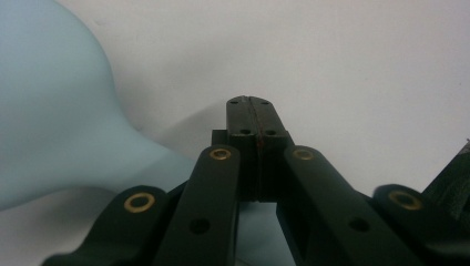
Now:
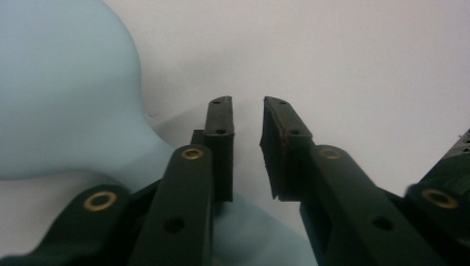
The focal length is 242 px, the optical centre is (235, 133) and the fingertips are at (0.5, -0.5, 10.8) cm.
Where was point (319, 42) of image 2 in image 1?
[317, 43]
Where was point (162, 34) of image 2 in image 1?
[146, 40]
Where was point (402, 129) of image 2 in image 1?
[407, 134]
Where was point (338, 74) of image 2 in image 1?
[338, 77]
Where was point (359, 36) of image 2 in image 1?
[360, 35]
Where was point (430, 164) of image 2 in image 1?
[436, 171]
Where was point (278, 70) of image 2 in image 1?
[273, 74]
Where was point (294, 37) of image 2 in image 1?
[289, 37]
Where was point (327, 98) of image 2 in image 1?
[327, 102]
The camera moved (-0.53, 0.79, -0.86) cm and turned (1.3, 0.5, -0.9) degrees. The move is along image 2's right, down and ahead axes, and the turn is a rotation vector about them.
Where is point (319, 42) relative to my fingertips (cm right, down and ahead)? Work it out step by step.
Match in image 1: (317, 43)
Lens distortion: small
With the camera's turn undone = (317, 43) rotated by (-1.3, -0.5, 0.9) degrees = (315, 51)
Parallax in y = 51 - 42 = 9 px, too small to triangulate
Estimated depth: about 15.2 cm
Right of the camera = (x - centre x) * depth / focal length = (319 - 235) * 15.2 / 242 = 5.3 cm
Down from the camera = (y - centre y) * depth / focal length = (42 - 133) * 15.2 / 242 = -5.7 cm
Offset = (right, down, depth) - fingertips = (5.3, -5.7, 15.2) - (0.5, -0.5, 10.8) = (4.8, -5.2, 4.4) cm
Between the fingers? no
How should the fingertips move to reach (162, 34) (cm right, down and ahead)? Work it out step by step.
Match in image 1: (146, 40)
Lens distortion: small
With the camera's turn undone = (146, 40) rotated by (-1.3, -0.5, 0.9) degrees = (146, 45)
Parallax in x = 146 - 162 = -16 px
Pixels from centre = 146 - 235 = -89 px
Depth = (focal length * move right - pixels from centre * move ahead) / parallax = (242 * (-0.53) - (-89) * (-0.86)) / (-16) = (-128.26 - 76.54) / (-16) = -204.8 / (-16) = 12.8 cm
Right of the camera = (x - centre x) * depth / focal length = (162 - 235) * 12.8 / 242 = -3.9 cm
Down from the camera = (y - centre y) * depth / focal length = (34 - 133) * 12.8 / 242 = -5.2 cm
Offset = (right, down, depth) - fingertips = (-3.9, -5.2, 12.8) - (0.5, -0.5, 10.8) = (-4.4, -4.7, 2.0) cm
Between the fingers? no
